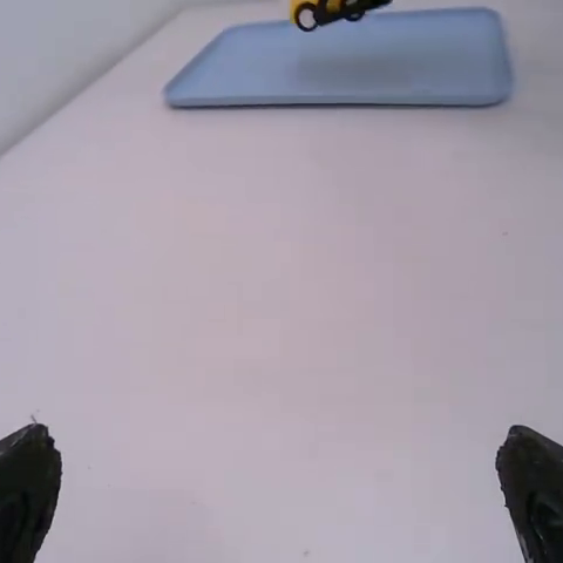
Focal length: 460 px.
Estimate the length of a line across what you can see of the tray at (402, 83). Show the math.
Physical size: about 38.7 cm
Edge pixels: (197, 54), (506, 52)
Size in pixels = sqrt((506 - 197)^2 + (54 - 52)^2) = 309 px
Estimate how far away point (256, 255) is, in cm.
32.4
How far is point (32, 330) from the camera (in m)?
0.297
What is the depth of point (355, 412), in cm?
22.9
